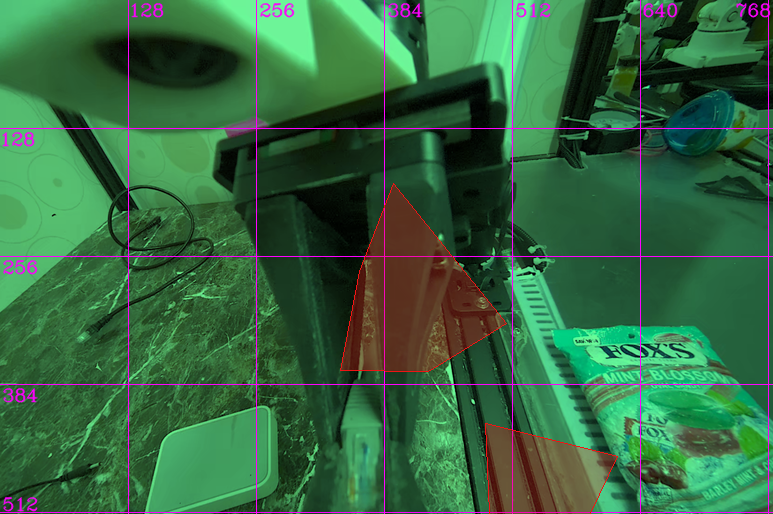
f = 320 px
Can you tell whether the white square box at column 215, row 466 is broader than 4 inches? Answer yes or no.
no
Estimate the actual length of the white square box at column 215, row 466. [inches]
4.3 inches
